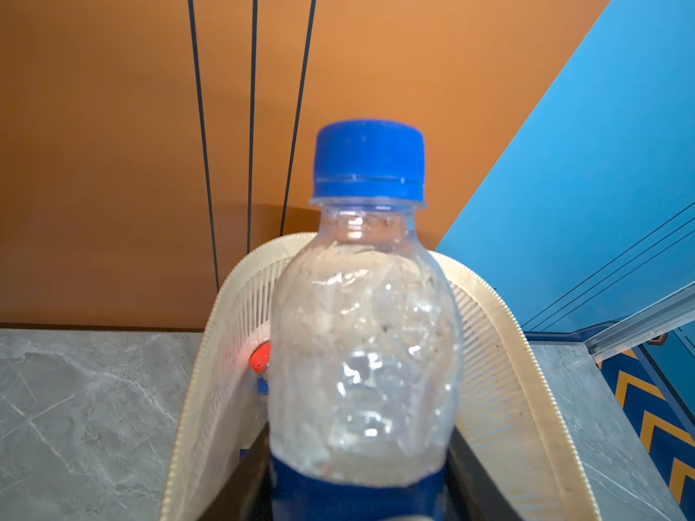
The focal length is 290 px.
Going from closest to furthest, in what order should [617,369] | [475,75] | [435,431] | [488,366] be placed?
1. [435,431]
2. [475,75]
3. [488,366]
4. [617,369]

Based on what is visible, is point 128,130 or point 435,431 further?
point 128,130

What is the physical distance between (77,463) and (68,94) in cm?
37.4

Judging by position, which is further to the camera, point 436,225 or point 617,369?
point 617,369

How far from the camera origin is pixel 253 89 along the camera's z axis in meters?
0.225

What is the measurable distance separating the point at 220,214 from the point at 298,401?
0.945ft

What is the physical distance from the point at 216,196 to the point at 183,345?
0.266 m

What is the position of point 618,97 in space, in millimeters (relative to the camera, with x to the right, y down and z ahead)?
(247, -138, 253)

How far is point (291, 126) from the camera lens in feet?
0.818

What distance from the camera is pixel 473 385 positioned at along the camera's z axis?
0.922 ft

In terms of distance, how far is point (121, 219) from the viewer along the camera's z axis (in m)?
0.308

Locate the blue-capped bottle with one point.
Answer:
(366, 344)

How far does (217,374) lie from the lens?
18.5 centimetres

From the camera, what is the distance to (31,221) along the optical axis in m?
0.300

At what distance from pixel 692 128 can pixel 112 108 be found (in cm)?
53.5

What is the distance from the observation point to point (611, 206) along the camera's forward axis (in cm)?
36.2

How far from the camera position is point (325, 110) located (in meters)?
0.241

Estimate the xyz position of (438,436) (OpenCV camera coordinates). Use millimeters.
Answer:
(21, 38, 68)
